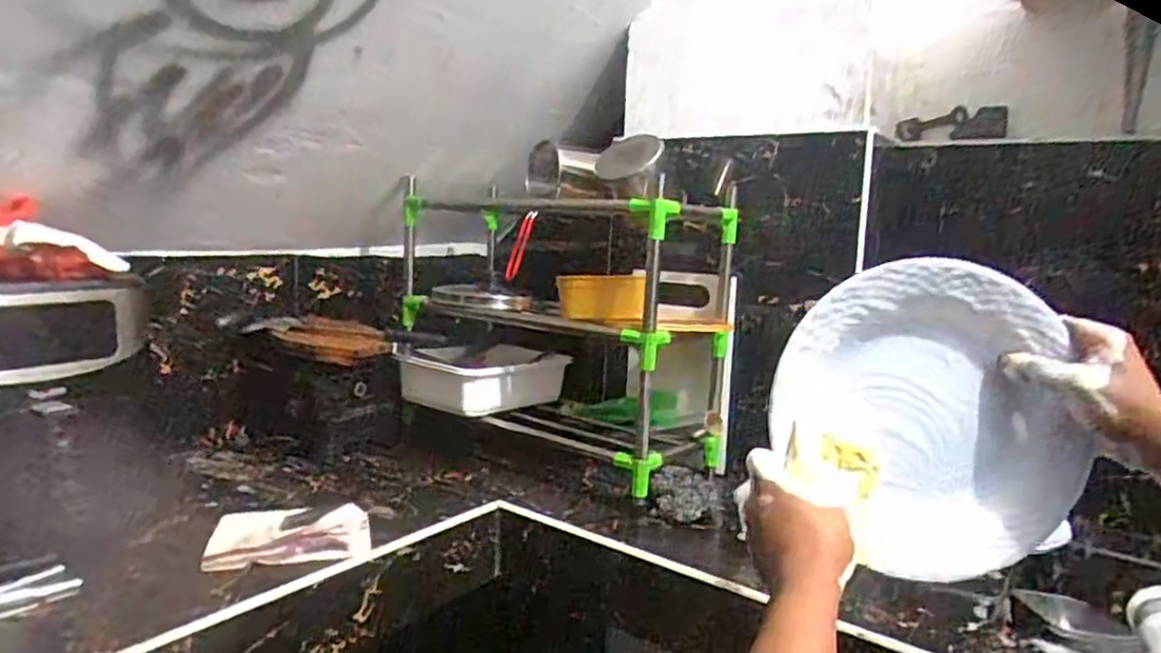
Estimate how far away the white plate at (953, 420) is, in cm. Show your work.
Opposite edges: (768, 435), (1095, 437)
True size: about 26.5 cm
Size in the image = sqrt((1095 - 768)^2 + (437 - 435)^2) = 327 px
Focal length: about 720 px
Distance = focal length * true size / size in the image = 720 * 26.5 / 327 = 58.3 cm
